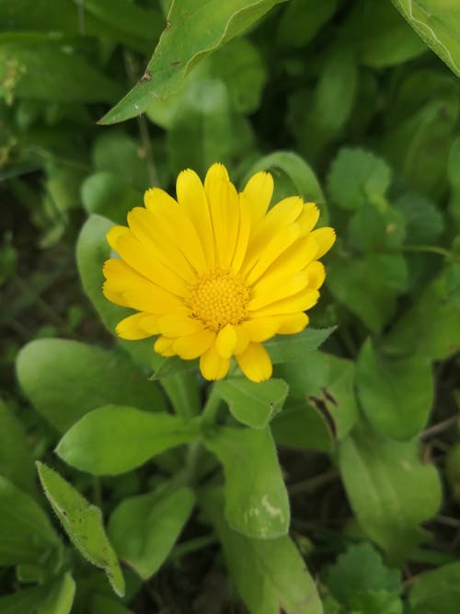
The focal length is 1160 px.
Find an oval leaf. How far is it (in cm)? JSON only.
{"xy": [122, 438], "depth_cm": 29.7}
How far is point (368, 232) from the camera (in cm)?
34.0
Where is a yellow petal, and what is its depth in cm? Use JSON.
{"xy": [223, 213], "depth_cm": 26.8}
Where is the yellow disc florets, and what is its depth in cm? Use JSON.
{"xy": [218, 298], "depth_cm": 26.7}
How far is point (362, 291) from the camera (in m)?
0.346
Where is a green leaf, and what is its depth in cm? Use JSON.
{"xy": [88, 376], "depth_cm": 32.1}
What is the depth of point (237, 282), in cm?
27.2
